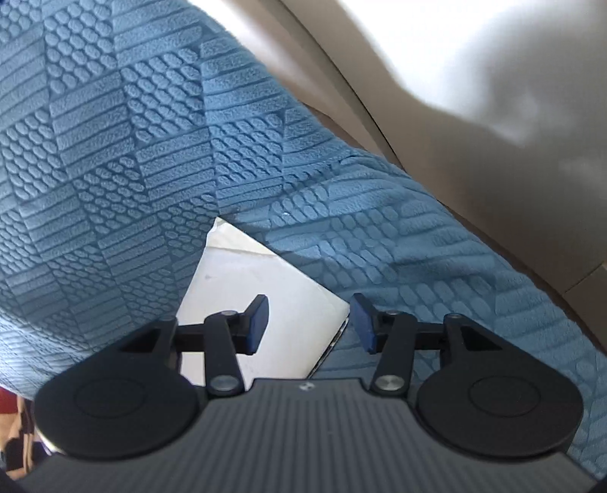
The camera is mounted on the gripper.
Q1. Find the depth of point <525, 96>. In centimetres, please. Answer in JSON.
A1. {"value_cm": 11.7}

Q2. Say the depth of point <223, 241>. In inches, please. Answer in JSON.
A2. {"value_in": 9.0}

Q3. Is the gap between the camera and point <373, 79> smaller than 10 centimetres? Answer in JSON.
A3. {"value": false}

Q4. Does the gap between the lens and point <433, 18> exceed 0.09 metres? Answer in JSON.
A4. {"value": true}

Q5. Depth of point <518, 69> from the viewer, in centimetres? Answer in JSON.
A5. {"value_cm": 10.4}

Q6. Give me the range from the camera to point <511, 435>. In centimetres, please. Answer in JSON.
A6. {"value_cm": 3.4}

